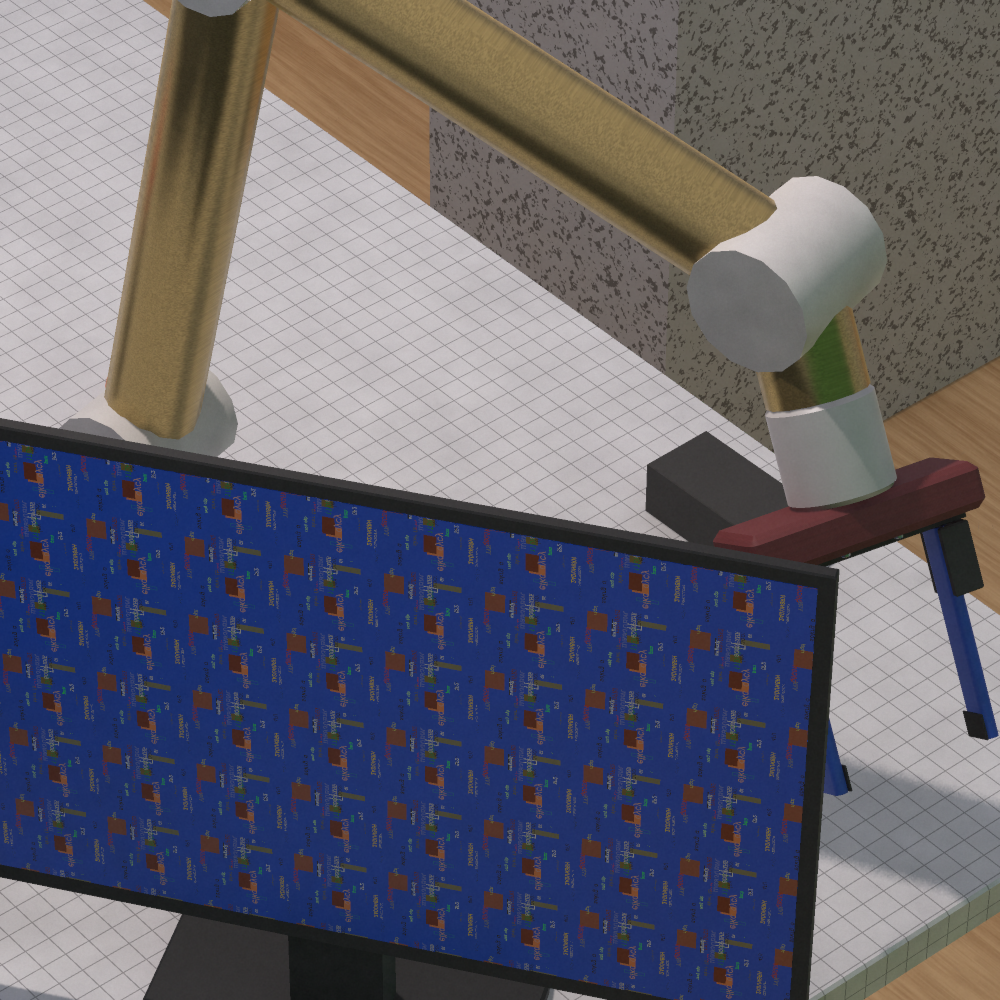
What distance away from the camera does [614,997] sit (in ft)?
8.008

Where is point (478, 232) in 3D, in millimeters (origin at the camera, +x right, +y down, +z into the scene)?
(-20, -248, 4135)

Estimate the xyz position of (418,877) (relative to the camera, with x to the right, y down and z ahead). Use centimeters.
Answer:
(-4.4, 20.5, 242.2)

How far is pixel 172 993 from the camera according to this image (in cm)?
253.5

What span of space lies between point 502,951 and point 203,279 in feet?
1.469

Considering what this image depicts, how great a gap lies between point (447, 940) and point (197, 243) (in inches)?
17.27

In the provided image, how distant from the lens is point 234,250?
3090 millimetres

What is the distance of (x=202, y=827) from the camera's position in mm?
2443

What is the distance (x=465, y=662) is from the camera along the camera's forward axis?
2.311m

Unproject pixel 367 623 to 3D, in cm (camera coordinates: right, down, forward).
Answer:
(-6.9, 6.4, 231.3)

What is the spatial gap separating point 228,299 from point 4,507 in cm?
73.5

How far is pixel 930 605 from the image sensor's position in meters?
2.809

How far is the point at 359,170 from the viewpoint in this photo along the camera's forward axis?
316.3 centimetres

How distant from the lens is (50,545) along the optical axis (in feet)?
7.672

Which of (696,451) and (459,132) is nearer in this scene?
(696,451)

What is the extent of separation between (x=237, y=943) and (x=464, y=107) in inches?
19.95

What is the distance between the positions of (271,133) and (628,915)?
0.965 m

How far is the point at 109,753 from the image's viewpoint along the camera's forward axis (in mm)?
2426

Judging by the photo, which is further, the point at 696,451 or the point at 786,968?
the point at 696,451

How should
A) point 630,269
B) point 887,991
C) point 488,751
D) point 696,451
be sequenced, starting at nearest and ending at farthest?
point 488,751 < point 696,451 < point 887,991 < point 630,269

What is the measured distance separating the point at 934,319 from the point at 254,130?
1.769m

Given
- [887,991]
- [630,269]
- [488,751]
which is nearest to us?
[488,751]
